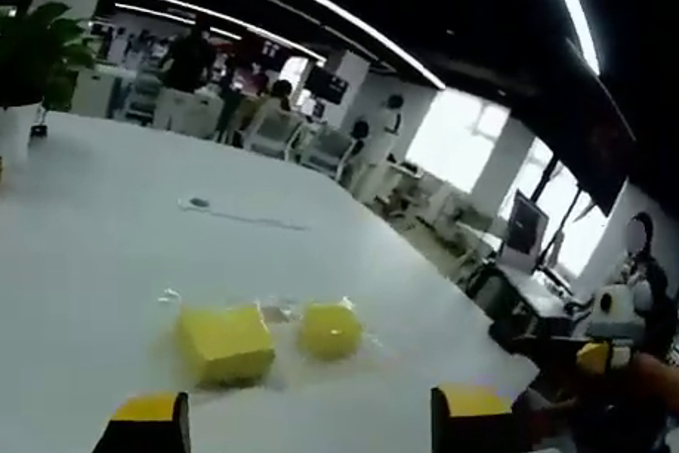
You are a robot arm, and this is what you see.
Operator: Which is closer to the camera if you compare the yellow rounder silicone block at (332, 327) and the yellow square silicone block at (225, 341)?
Robot: The yellow square silicone block.
Operator: Do you know how wide the yellow rounder silicone block at (332, 327) is (m)?
Robot: 0.082 m.
Operator: What distance is the large white round-edged worktop at (53, 293) from the camera at (m)?
Robot: 0.260 m.
